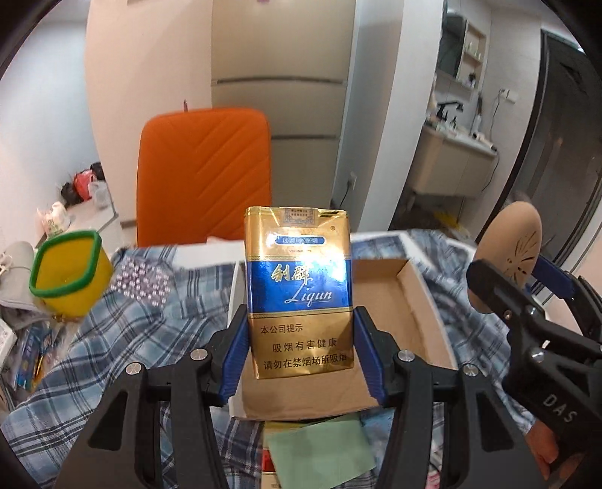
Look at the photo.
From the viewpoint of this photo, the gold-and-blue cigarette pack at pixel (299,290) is 10.7 centimetres away.
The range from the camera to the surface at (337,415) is 17.6 centimetres.
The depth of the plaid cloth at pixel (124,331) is 19.8 centimetres.
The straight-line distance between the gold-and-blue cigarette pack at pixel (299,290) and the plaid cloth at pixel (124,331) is 23.3 centimetres.
